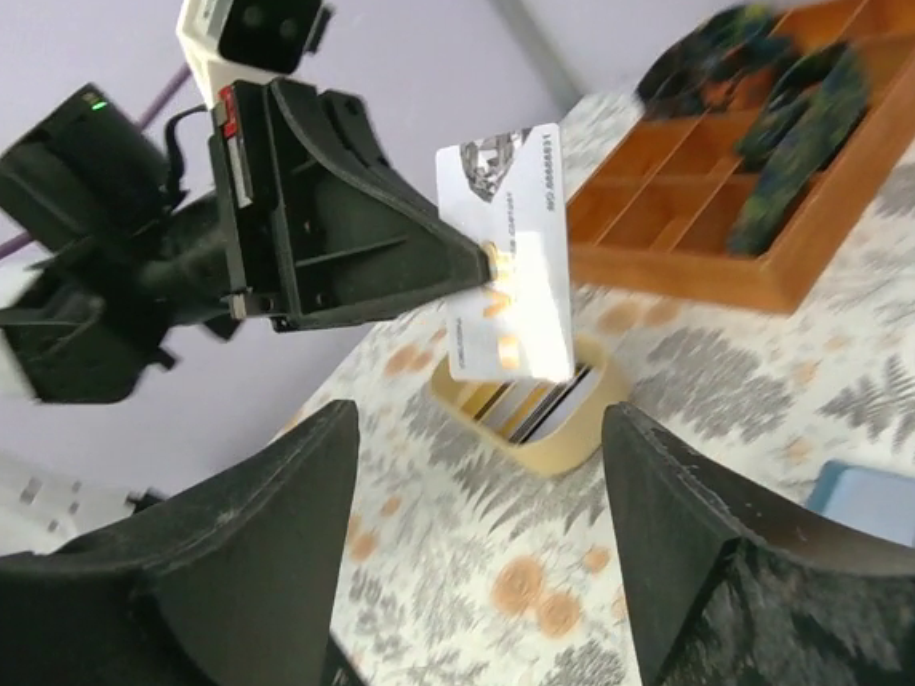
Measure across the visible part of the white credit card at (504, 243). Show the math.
Physical span ≈ 8.3 cm
Endpoints: (497, 136), (514, 377)
Span in pixels = √((514 - 497)² + (377 - 136)²) = 242 px
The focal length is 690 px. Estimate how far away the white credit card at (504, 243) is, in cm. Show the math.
Depth = focal length × physical span / span in pixels = 690 × 8.3 / 242 = 23.7 cm
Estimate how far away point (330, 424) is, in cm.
12.4
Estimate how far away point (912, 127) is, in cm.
50.9
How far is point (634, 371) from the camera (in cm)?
52.3
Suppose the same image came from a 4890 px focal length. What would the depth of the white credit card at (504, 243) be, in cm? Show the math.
Depth = focal length × physical span / span in pixels = 4890 × 8.3 / 242 = 167.7 cm
